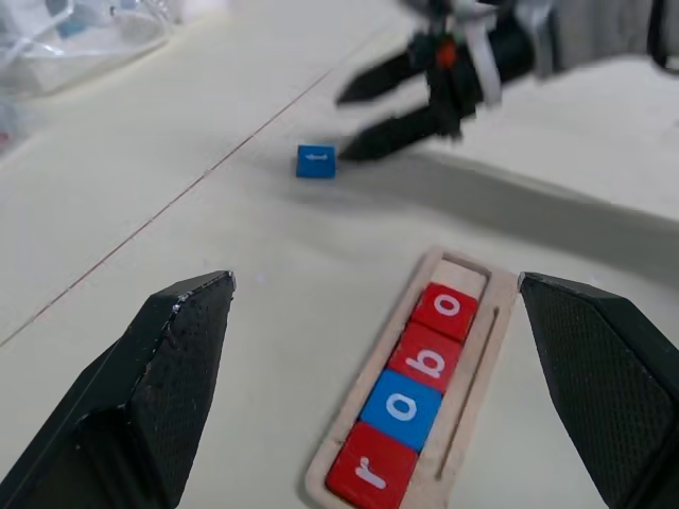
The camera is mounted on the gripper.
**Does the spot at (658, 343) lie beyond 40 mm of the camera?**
yep

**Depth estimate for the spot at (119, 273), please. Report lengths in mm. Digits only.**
246

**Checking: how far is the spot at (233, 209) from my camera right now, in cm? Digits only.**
28.6

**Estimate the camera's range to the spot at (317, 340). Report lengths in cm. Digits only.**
22.2

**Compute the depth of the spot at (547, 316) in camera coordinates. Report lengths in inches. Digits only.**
3.5

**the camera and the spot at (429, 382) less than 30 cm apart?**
yep

